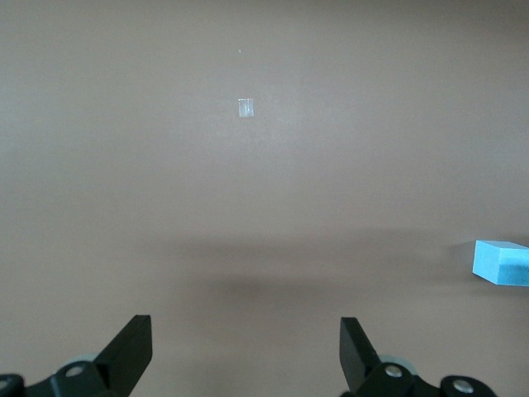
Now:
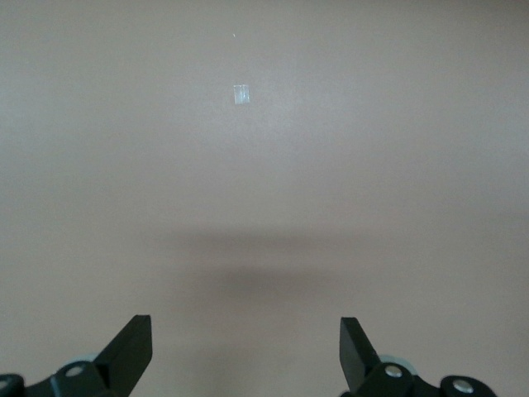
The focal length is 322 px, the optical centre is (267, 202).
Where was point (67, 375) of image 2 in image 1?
on the gripper
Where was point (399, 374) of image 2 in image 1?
on the gripper
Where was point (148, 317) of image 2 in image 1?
on the gripper
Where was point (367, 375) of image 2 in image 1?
on the gripper
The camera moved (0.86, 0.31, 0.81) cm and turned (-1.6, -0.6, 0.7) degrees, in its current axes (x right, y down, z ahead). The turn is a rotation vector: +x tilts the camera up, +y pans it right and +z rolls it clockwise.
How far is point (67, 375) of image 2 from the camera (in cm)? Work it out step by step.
Same point in image 1: it moves with the camera, so can't triangulate
Depth ~ 10.0 cm
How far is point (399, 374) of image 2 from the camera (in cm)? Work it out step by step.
Same point in image 1: it moves with the camera, so can't triangulate
Depth ~ 10.2 cm
